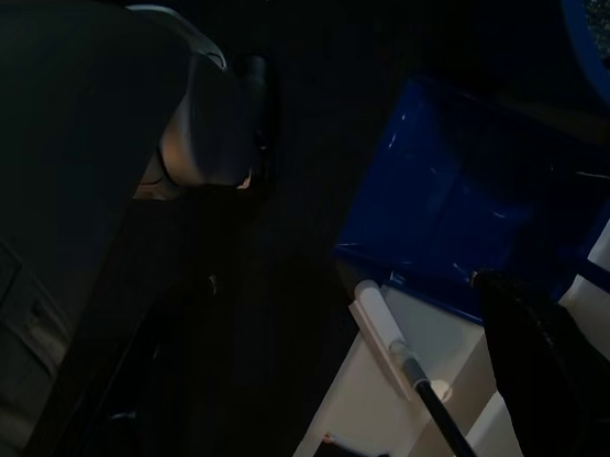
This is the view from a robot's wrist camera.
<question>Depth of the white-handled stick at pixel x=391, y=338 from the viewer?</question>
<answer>Approximately 47.8 centimetres.</answer>
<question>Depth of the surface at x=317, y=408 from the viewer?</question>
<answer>Approximately 62.5 centimetres.</answer>
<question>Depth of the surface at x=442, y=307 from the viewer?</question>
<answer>Approximately 48.8 centimetres.</answer>
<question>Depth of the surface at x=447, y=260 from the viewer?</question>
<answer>Approximately 56.7 centimetres.</answer>
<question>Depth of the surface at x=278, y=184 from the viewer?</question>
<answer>Approximately 59.1 centimetres.</answer>
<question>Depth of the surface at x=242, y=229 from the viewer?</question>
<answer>Approximately 60.9 centimetres.</answer>
